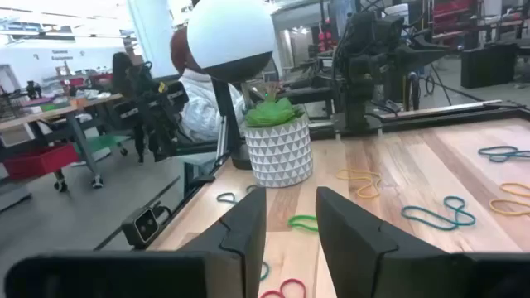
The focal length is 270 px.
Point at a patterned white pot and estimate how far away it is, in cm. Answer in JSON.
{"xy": [278, 144], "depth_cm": 50.6}
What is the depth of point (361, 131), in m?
0.71
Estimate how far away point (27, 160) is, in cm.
296.1
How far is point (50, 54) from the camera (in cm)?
408.6
